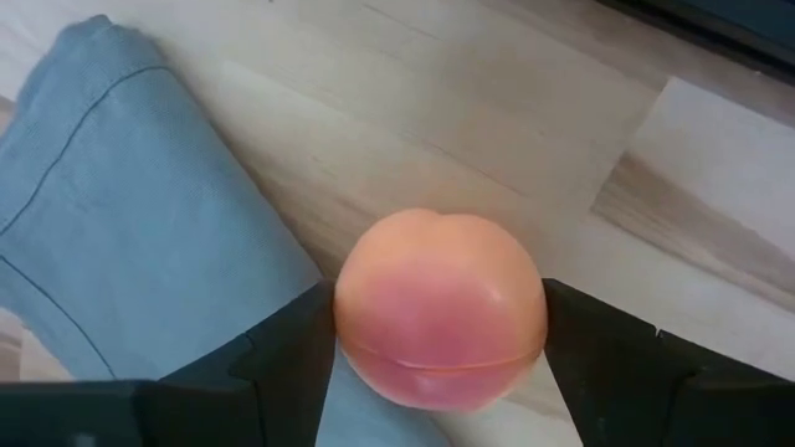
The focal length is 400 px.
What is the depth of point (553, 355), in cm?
9.4
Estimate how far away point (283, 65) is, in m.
0.118
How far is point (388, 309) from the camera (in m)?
0.087
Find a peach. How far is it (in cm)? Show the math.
Pixel: (441, 312)
Edges: (335, 297), (546, 324)
Size in pixels = sqrt((546 - 335)**2 + (324 - 297)**2) = 213 px
Real size ~ 4.9 cm
Distance = focal length * real size / size in pixels = 400 * 4.9 / 213 = 9.2 cm
